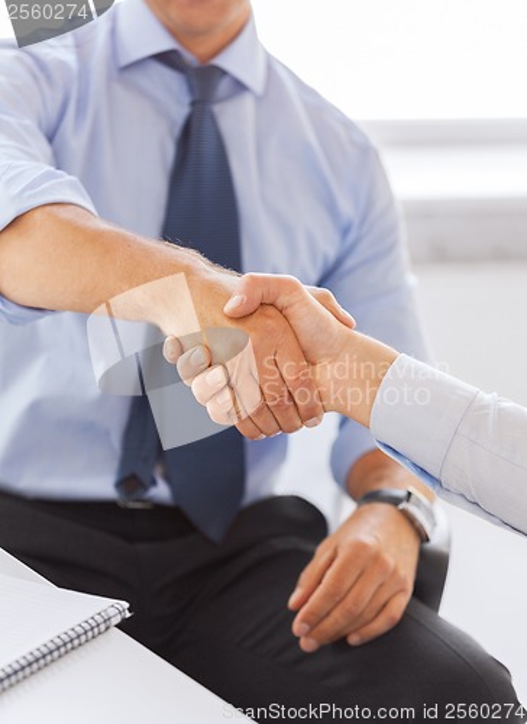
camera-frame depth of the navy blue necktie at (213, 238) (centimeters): 147
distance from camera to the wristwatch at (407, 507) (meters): 1.55
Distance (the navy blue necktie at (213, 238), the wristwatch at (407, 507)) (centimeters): 32
